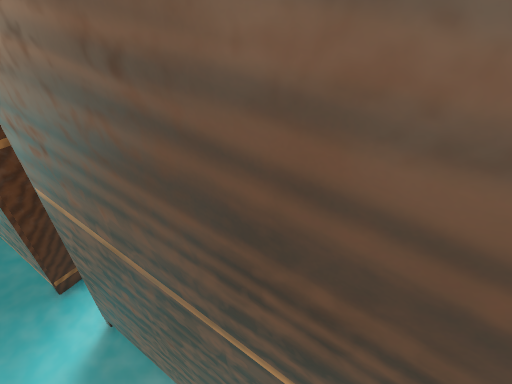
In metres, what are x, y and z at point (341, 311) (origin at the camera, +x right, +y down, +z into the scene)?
(0.064, 0.090, 0.208)

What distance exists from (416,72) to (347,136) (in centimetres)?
3.8

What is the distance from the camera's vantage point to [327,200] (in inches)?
6.40

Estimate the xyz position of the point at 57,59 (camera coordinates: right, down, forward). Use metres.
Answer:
(-0.176, -0.117, 0.245)

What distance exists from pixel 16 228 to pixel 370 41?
916 millimetres

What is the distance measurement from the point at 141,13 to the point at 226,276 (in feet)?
0.744

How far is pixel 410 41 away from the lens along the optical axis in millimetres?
104

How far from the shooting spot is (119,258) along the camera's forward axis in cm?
44.8

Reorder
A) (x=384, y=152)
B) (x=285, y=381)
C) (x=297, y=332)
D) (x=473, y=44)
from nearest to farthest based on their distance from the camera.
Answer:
(x=473, y=44)
(x=384, y=152)
(x=297, y=332)
(x=285, y=381)

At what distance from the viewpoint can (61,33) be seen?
0.222 m

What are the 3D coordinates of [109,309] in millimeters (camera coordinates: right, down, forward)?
(-385, 309, 728)

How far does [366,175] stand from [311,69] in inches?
2.31

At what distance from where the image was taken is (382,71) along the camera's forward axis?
114 millimetres

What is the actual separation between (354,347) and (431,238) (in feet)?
0.430

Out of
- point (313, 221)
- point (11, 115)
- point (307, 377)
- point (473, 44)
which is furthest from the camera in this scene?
point (11, 115)

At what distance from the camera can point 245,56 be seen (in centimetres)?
14.4

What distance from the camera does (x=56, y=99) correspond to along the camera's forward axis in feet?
0.936

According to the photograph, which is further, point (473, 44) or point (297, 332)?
point (297, 332)

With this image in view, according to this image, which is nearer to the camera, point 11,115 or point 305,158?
point 305,158

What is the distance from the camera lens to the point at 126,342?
0.852 meters

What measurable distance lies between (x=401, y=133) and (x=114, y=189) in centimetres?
30.3

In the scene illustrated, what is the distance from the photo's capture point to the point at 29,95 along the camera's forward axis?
12.47 inches

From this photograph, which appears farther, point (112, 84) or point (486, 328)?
point (112, 84)
